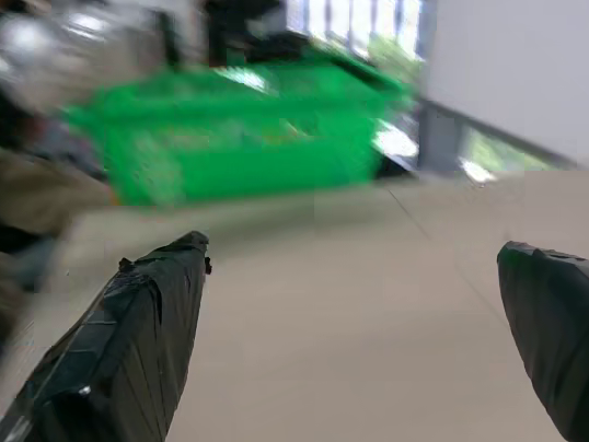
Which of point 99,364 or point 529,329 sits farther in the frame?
point 529,329

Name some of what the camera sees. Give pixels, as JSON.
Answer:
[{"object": "basket", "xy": [239, 135]}]

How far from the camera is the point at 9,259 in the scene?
878 millimetres

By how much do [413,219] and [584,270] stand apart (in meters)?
0.398

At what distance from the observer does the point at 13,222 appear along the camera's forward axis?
3.007 feet

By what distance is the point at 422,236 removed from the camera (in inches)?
16.89

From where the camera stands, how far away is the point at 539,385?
82 mm

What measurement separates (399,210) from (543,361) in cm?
41.0

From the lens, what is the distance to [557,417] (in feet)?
0.251

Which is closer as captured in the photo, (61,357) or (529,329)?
(61,357)

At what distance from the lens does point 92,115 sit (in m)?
0.404

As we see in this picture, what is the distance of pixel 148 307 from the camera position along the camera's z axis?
6.8 centimetres

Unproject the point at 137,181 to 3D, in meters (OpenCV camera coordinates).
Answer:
(-0.180, -0.046, 0.502)

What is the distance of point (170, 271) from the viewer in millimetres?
78

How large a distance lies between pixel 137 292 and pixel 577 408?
76 millimetres

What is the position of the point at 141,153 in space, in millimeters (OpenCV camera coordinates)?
(-164, -73, 469)
